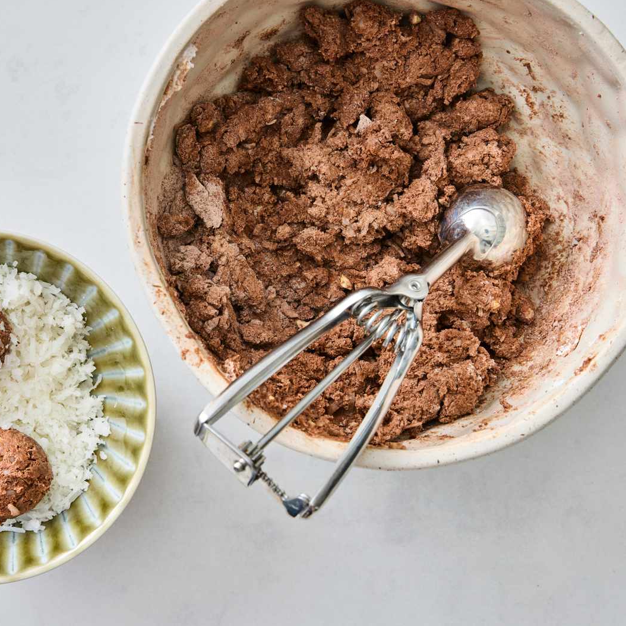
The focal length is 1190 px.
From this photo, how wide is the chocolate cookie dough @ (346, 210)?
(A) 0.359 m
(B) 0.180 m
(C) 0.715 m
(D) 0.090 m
B
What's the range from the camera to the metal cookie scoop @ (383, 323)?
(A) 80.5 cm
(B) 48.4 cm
B
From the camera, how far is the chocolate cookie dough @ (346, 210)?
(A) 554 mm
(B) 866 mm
A
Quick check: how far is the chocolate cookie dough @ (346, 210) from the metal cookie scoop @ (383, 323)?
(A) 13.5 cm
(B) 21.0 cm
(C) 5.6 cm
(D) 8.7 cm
D
